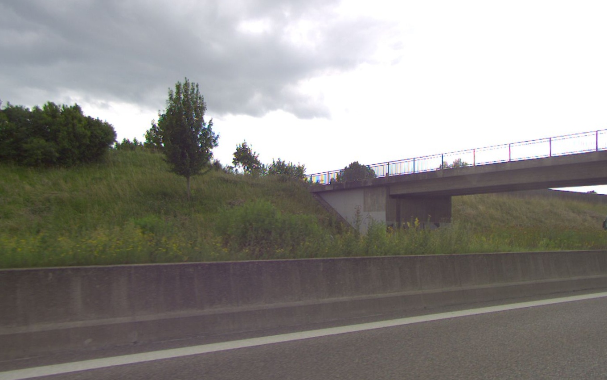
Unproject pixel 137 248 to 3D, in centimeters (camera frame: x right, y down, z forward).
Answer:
(-232, 78, 600)

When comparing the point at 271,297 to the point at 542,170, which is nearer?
the point at 271,297

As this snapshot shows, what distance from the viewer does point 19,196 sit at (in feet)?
96.4

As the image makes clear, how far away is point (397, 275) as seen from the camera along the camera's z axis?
7.67 metres

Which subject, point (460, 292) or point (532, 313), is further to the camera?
point (460, 292)

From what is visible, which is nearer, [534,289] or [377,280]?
[377,280]

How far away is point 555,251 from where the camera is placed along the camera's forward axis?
34.6 feet

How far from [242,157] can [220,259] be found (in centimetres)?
7040

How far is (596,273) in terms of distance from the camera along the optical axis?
37.1 ft

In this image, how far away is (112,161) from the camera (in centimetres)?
3934

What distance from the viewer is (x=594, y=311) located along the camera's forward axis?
765 cm

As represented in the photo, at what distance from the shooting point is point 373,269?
7.40 metres

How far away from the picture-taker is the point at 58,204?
29951 mm

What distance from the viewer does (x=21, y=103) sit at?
37.4 m

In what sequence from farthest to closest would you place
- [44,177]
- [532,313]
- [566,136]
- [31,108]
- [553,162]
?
[31,108], [44,177], [553,162], [566,136], [532,313]

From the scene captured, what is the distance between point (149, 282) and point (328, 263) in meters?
2.79

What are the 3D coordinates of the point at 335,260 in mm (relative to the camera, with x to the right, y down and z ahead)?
(503, 1088, 7012)

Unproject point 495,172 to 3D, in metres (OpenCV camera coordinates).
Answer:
(13.88, -1.17, 32.52)

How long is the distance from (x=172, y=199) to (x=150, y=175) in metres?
4.52

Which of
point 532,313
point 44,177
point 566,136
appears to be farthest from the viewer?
point 44,177

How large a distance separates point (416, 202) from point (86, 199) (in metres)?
28.0

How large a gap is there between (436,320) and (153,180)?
34502mm

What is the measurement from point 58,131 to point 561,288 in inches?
1464
